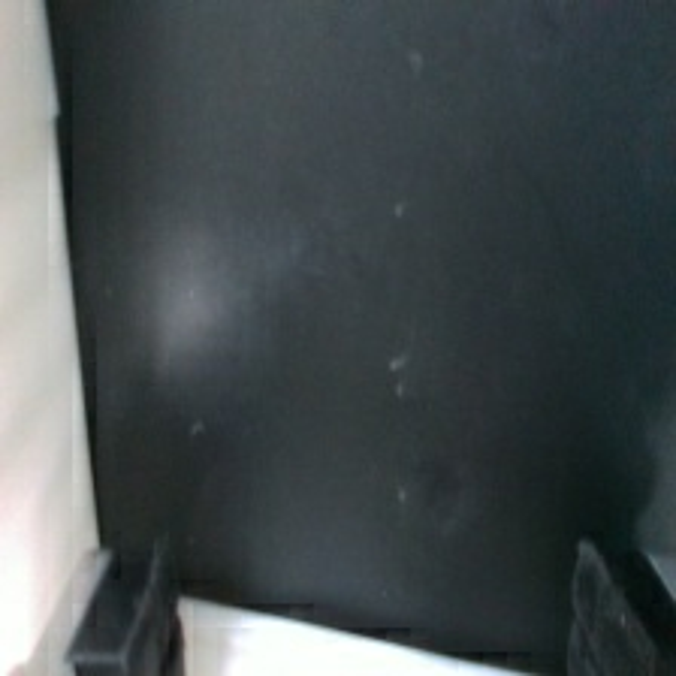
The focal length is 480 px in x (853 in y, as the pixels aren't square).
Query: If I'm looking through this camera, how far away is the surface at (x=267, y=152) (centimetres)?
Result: Approx. 7.3 cm.
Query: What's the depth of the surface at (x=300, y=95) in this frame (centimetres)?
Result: Approx. 7.1 cm.
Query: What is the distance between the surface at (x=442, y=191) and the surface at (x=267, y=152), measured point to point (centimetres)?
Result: Approx. 2.7 cm.
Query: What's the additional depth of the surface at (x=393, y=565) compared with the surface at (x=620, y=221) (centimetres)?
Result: Approx. 2.1 cm.
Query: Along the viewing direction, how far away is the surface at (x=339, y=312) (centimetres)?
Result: Approx. 7.9 cm.
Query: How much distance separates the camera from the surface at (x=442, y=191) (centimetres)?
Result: Approx. 7.2 cm.
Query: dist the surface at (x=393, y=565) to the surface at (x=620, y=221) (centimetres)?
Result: Approx. 5.1 cm.
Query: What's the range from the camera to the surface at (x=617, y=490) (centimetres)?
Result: Approx. 8.3 cm.
